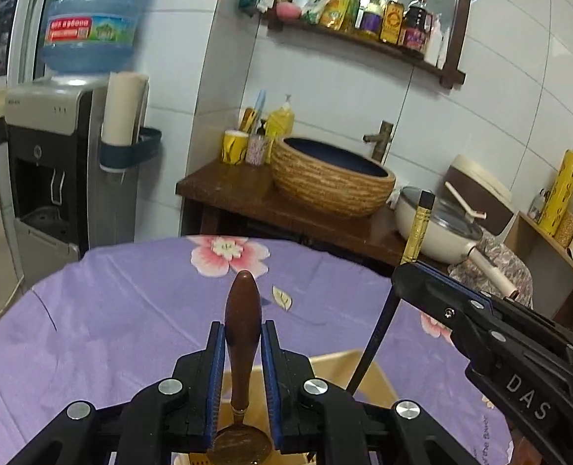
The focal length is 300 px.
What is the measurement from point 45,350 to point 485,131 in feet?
4.670

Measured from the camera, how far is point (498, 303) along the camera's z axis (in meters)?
0.135

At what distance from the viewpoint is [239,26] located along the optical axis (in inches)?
31.60

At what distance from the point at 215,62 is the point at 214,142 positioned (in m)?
0.289

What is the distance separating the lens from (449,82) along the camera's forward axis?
35.52 inches

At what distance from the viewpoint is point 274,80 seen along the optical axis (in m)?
1.047

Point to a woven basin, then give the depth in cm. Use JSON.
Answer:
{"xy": [331, 181], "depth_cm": 74.4}

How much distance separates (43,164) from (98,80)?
0.254 m

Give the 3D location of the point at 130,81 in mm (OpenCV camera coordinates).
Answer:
(-319, -332, 527)

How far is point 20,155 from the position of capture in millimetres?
555

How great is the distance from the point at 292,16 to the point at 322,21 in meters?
0.104

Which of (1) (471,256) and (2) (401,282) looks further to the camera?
(1) (471,256)

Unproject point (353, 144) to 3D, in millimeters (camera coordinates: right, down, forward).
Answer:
(259, -333, 1105)

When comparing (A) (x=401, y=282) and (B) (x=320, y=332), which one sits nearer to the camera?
(A) (x=401, y=282)

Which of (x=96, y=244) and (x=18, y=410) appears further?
(x=96, y=244)

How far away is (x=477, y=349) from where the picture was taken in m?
0.085

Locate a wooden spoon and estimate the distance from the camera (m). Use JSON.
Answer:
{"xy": [242, 309], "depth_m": 0.114}

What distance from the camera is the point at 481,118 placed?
963 millimetres

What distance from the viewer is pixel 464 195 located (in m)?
0.884

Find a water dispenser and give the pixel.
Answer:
(63, 177)
